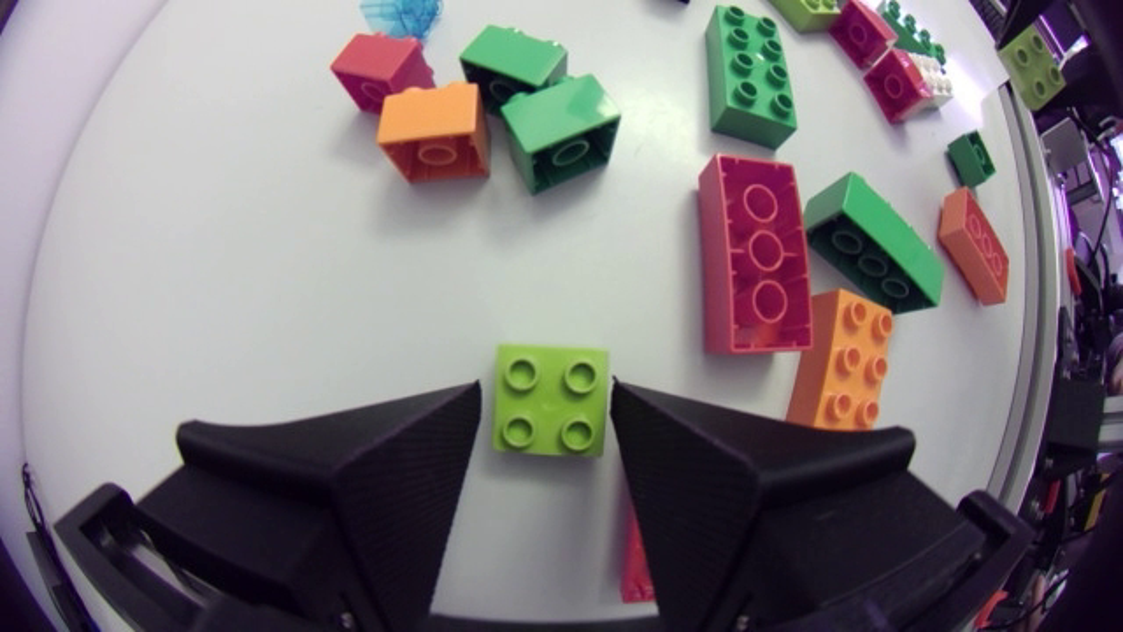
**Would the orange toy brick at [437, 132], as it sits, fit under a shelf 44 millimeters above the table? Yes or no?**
yes

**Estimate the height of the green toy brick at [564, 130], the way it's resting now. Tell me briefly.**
It stands 31 millimeters high.

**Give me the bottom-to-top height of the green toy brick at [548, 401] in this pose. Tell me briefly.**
It stands 21 millimeters high.

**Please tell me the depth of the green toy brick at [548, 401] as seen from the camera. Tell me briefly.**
Close to 109 millimeters.

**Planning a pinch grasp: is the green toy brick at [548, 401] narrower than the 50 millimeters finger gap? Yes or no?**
yes

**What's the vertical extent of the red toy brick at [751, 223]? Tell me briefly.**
It's 24 millimeters tall.

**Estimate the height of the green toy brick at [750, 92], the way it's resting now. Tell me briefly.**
I'd say 23 millimeters.

